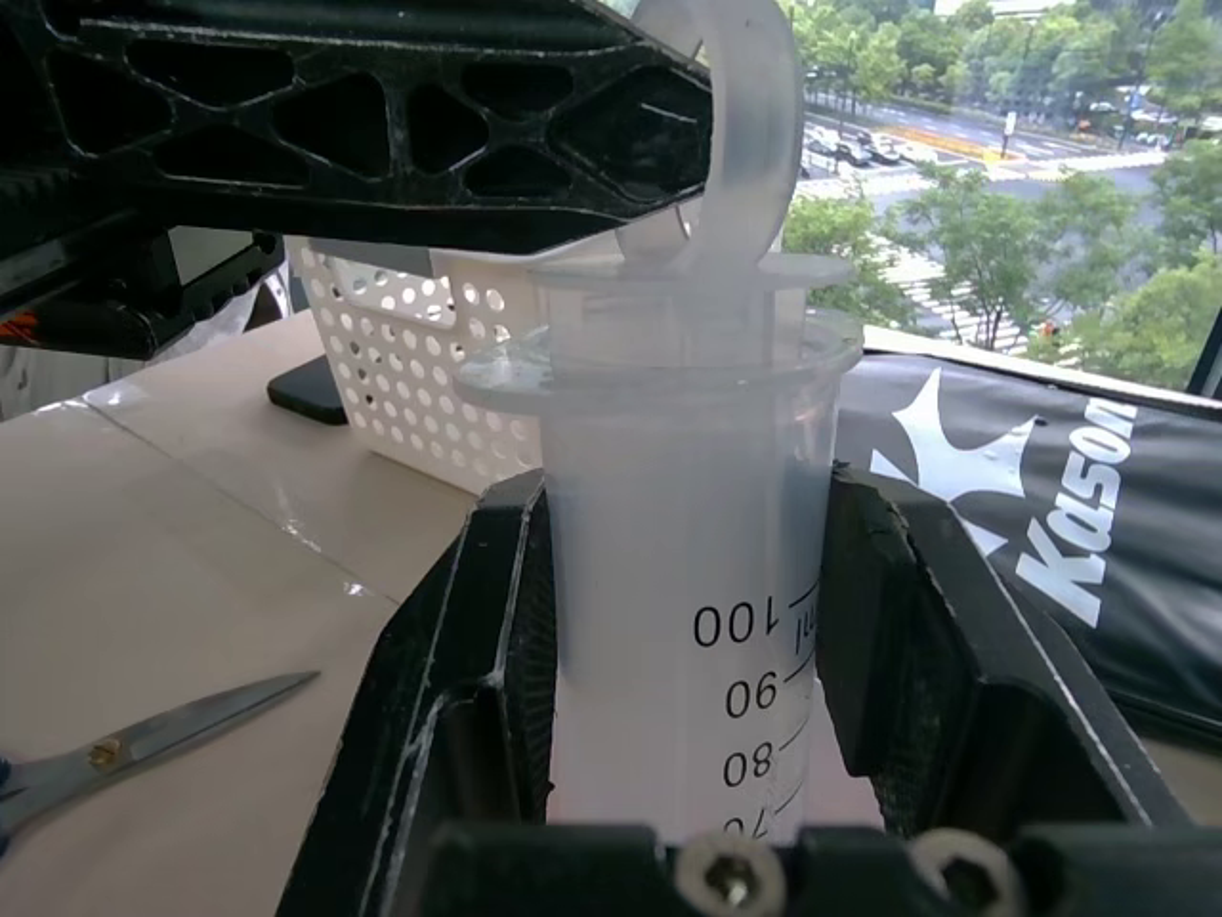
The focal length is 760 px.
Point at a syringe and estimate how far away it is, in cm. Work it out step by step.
Position in the image: (684, 721)
Opposite edges: (461, 388), (833, 434)
Size in pixels = sqrt((833 - 461)^2 + (434 - 388)^2) = 375 px
Real size: about 4.2 cm
Distance from the camera = focal length * real size / size in pixels = 760 * 4.2 / 375 = 8.5 cm
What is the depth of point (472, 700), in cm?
6.1
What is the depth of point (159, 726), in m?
0.255
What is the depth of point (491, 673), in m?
0.062
